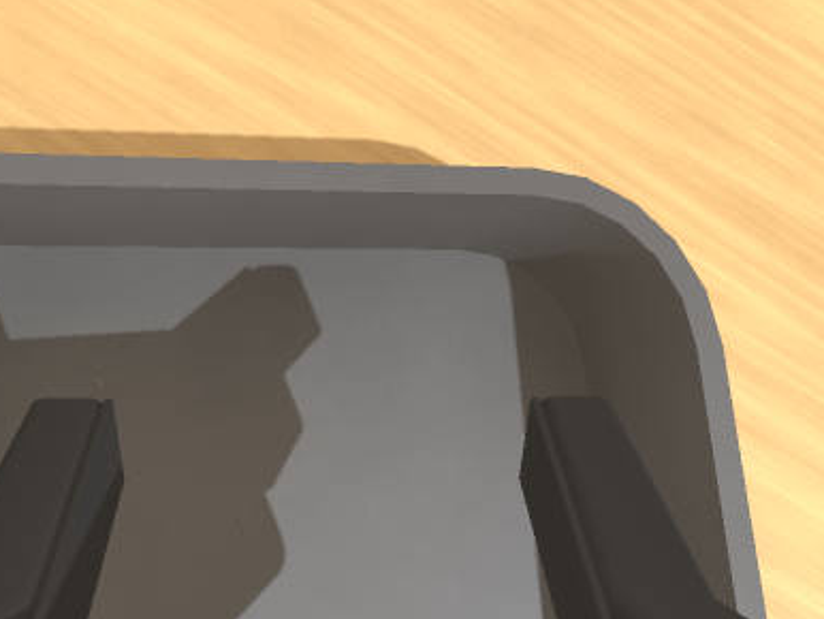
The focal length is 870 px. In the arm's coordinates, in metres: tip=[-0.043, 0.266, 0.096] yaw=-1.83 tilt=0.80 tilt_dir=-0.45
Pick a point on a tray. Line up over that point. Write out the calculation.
Tray: at (252, 449)
Where the gripper would land, going straight down: (266, 446)
Offset right in the picture ≈ -0.003 m
Offset up in the picture ≈ -0.001 m
Picture right, in the arm's axes = (cos(yaw), sin(yaw)) = (cos(-1.83), sin(-1.83)) = (-0.256, -0.967)
Picture up, in the arm's axes = (-sin(yaw), cos(yaw)) = (0.967, -0.256)
Move = offset right × picture right + offset up × picture up = -0.003 × (-0.256, -0.967) + (-0.001) × (0.967, -0.256) = (0.000, 0.003) m
New position = tip + move = (-0.043, 0.266) + (0.000, 0.003) = (-0.043, 0.269) m
Length of the move = √(0.000² + 0.003²) = 0.003 m
Already lined up (within 0.02 m)? 0.003 < 0.02, so yes
